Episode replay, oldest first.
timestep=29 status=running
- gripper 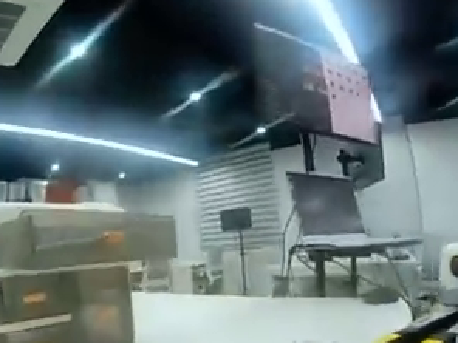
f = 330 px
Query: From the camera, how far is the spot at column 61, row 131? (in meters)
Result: 3.83 metres
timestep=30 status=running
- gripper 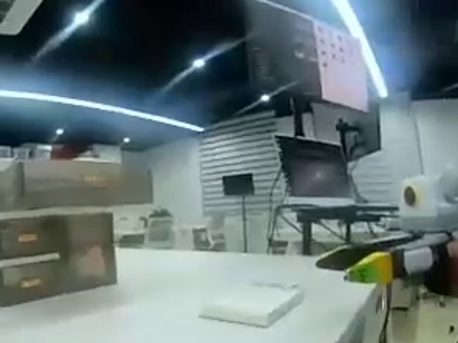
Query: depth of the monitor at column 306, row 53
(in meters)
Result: 1.09 metres
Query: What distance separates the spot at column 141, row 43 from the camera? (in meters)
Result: 3.32 metres
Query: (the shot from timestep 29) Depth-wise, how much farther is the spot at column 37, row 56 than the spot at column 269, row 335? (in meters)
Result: 2.06 metres
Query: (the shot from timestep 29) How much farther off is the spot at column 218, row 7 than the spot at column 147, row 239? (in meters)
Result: 2.16 metres
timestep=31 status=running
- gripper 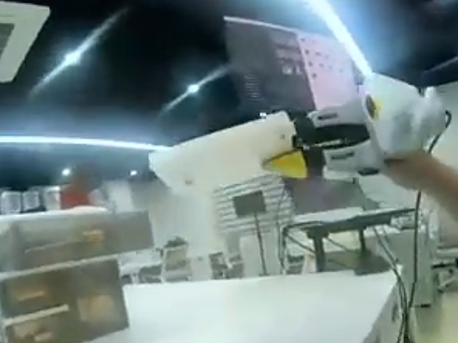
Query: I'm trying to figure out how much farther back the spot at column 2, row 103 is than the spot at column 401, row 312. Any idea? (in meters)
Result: 2.28 metres
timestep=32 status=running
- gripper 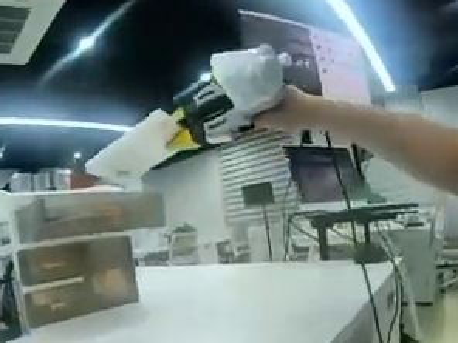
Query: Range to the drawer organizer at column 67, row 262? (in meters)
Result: 0.48 metres
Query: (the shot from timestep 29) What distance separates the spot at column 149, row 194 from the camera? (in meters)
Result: 6.04 metres
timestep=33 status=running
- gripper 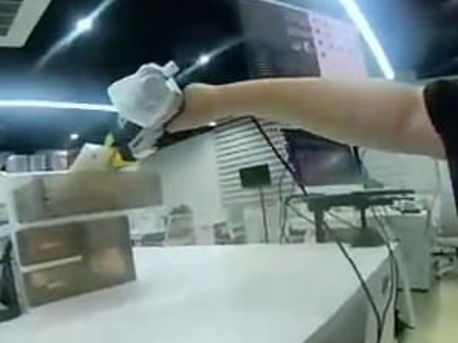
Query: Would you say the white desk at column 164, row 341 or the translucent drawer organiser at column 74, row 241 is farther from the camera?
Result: the translucent drawer organiser
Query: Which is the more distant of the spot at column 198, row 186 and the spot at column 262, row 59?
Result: the spot at column 198, row 186
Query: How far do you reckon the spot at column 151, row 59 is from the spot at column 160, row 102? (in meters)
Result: 3.65 metres
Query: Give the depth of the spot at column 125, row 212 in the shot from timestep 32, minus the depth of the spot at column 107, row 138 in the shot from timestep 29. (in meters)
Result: -4.05 metres
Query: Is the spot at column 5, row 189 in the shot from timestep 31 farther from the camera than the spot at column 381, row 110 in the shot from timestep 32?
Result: yep
